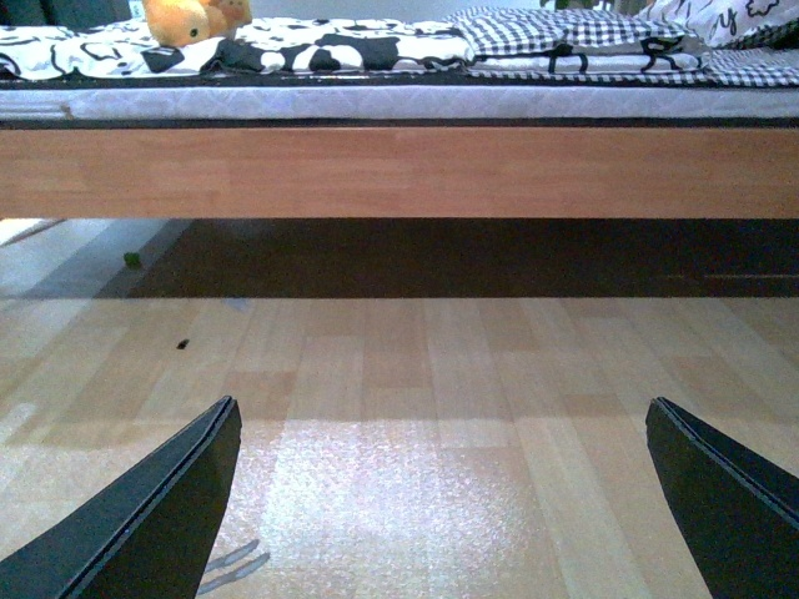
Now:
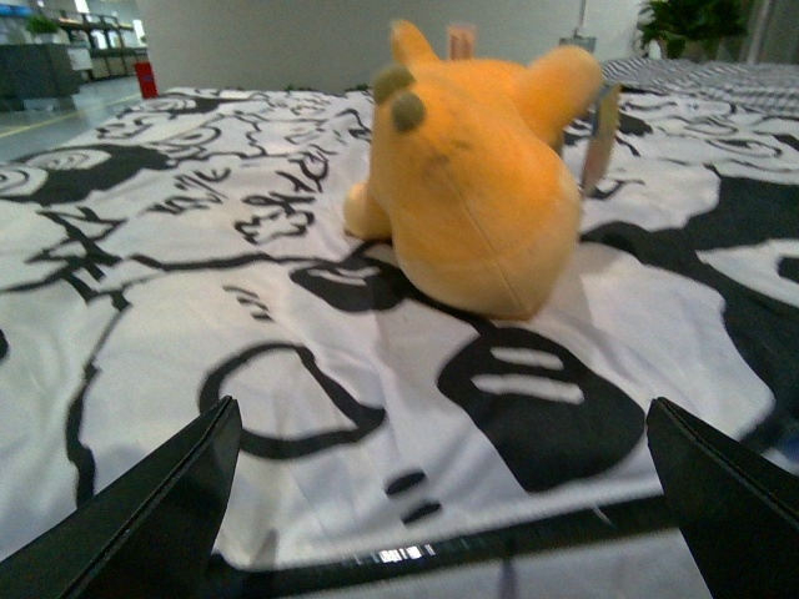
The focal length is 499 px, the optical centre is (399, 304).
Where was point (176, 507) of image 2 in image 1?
on the gripper
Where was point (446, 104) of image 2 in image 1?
out of view
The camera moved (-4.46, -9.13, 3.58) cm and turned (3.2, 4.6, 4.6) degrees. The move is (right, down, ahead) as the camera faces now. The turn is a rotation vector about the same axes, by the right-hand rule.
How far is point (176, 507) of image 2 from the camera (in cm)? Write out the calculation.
Match in image 1: it moves with the camera, so can't triangulate
Estimated depth ≈ 7.7 cm
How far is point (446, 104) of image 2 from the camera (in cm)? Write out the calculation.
Match in image 1: out of view, so can't triangulate
Estimated depth ≈ 22.1 cm
